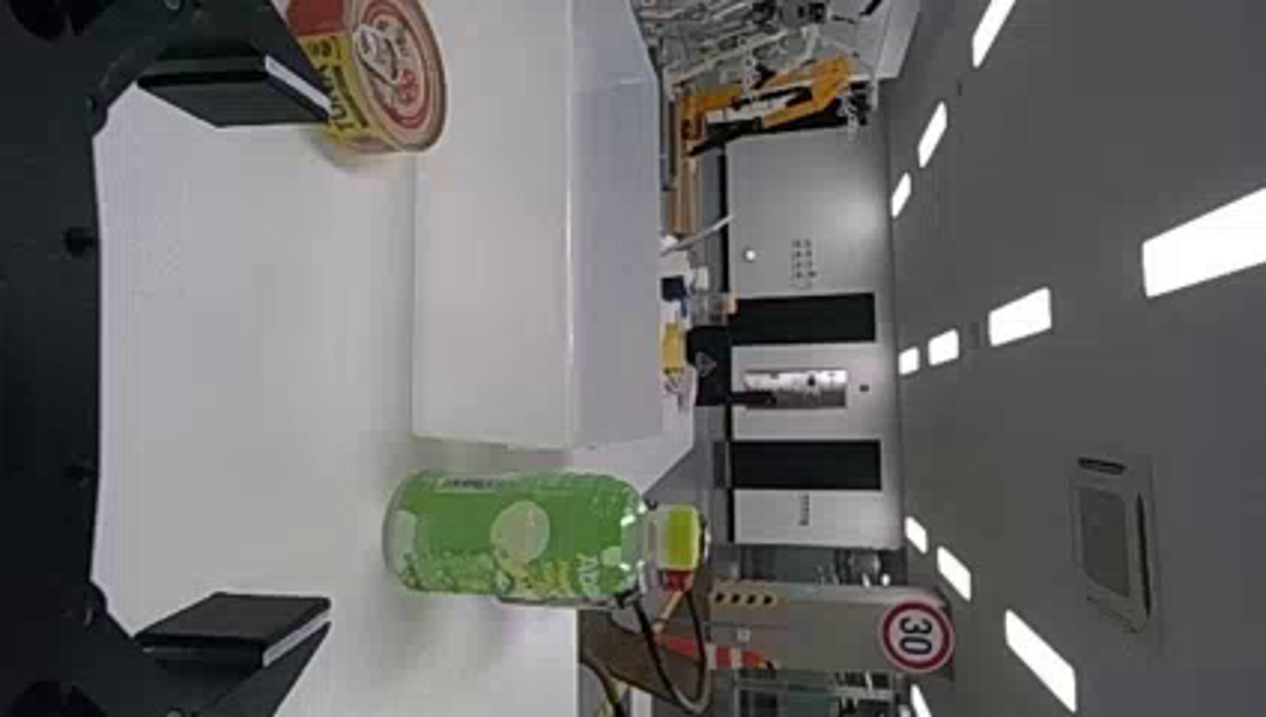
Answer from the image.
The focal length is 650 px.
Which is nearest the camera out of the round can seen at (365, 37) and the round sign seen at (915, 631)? the round can
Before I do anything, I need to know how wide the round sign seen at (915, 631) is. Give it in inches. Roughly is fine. about 18 in
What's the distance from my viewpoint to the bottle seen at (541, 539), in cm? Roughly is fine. about 31 cm
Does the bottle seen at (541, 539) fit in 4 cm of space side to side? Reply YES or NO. NO
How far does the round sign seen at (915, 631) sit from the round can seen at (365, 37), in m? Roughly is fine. about 4.87 m
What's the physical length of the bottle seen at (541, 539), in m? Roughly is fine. about 0.16 m
